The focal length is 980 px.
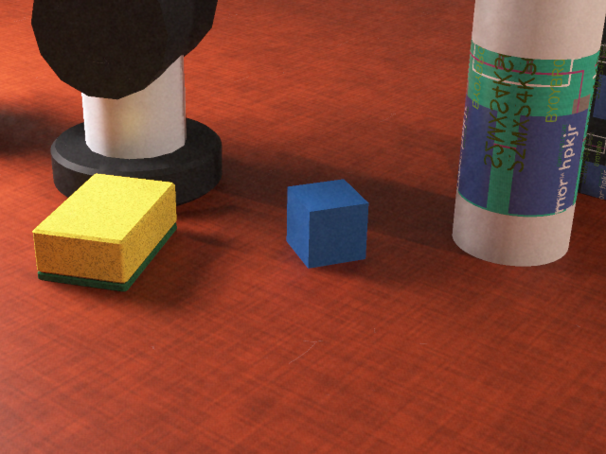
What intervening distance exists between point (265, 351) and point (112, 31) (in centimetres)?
27.8

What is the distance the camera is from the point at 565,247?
72.7cm

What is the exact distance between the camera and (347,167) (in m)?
0.87

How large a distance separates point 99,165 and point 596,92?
0.40 meters

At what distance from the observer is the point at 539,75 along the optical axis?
2.128ft

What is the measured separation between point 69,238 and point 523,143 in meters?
0.32

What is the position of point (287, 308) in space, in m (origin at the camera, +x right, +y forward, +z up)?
(-0.010, 0.652, -0.055)

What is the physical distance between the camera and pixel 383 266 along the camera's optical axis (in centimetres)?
70.8

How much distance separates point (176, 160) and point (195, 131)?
2.57 inches

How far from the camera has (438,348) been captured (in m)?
0.61

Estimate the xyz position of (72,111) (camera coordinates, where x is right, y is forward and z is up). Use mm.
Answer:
(-234, 989, 118)

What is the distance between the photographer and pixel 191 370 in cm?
58.6

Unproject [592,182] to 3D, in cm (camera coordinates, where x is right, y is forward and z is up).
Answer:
(24.3, 82.1, 3.8)

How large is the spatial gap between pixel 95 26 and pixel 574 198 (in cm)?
37.4

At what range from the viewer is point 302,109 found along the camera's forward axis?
3.308ft

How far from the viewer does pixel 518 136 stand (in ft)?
2.20

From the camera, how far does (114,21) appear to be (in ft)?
2.36
